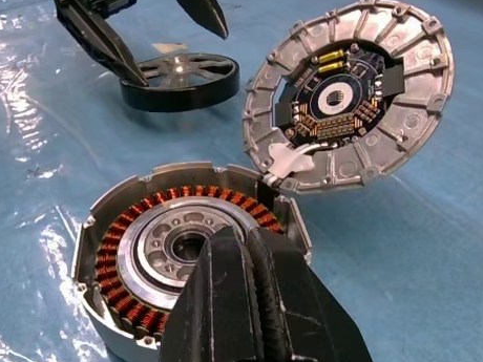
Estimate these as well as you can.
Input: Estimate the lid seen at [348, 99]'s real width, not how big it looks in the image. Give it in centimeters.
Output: 9.0 cm.
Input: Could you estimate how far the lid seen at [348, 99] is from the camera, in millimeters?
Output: 179 mm.
